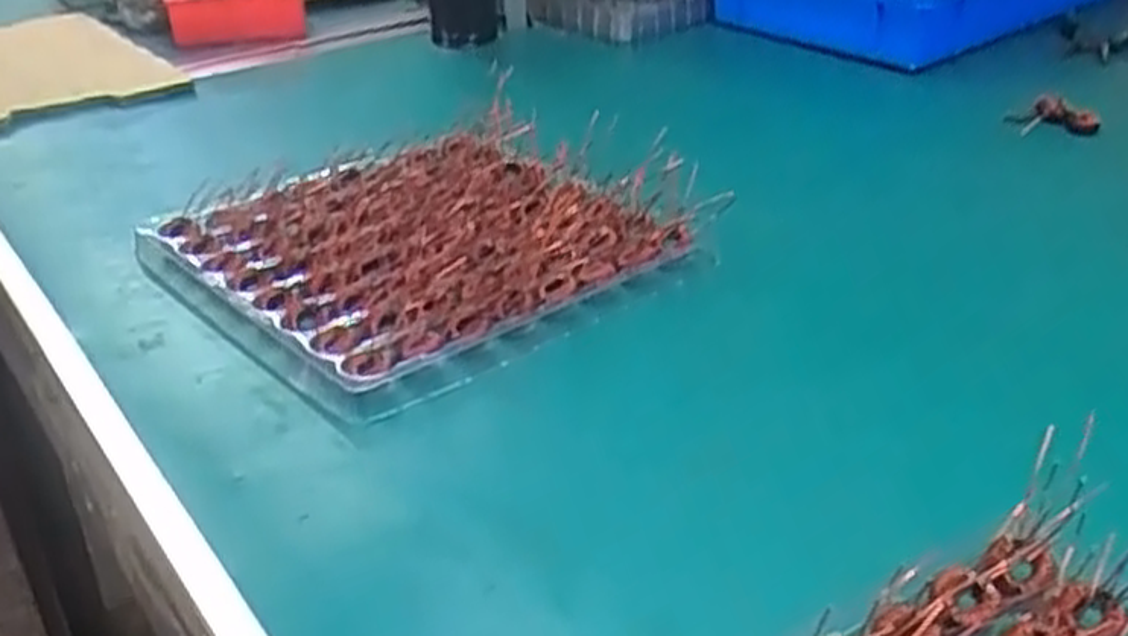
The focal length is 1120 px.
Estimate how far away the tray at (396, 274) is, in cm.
75.5
